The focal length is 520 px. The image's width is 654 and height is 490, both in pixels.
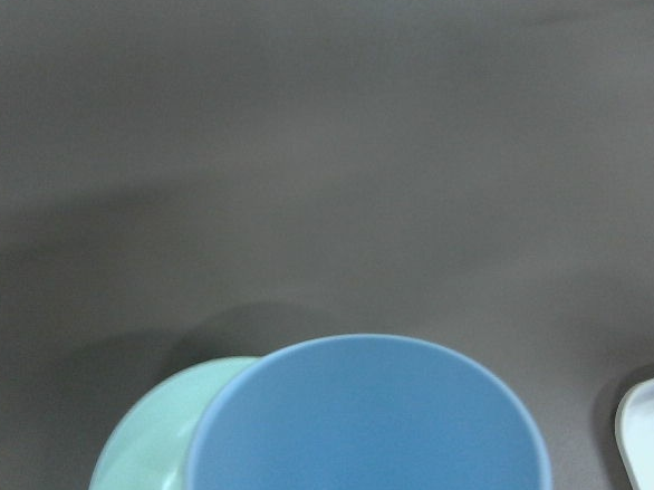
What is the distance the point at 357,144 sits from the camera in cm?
37.3

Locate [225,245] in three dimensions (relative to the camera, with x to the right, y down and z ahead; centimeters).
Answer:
(-6.6, 0.0, 33.8)

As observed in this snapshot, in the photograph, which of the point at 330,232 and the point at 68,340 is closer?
the point at 68,340

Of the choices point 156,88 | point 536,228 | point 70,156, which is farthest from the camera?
point 536,228

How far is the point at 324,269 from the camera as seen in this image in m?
0.34

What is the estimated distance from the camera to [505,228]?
1.236 feet

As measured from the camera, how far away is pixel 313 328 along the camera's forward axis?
0.33m

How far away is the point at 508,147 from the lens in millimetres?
395

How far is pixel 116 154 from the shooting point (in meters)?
0.34

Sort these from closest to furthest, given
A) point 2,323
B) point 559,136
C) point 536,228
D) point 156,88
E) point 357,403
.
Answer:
point 357,403 → point 2,323 → point 156,88 → point 536,228 → point 559,136

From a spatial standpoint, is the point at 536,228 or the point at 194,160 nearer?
the point at 194,160

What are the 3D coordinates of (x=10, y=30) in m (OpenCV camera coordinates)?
(-0.214, -0.145, 0.348)

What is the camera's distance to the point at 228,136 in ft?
1.17

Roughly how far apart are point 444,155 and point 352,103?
0.257ft

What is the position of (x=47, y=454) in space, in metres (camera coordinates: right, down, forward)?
(-0.157, 0.118, 0.289)

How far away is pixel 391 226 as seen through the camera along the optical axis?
36.2 cm

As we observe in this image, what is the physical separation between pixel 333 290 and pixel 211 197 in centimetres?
10.2

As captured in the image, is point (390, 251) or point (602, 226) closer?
point (390, 251)

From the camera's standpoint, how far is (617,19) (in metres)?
0.45

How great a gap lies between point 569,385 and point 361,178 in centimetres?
20.1

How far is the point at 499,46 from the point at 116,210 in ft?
1.04

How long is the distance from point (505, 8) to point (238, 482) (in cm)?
42.4

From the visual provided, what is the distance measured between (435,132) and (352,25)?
106mm
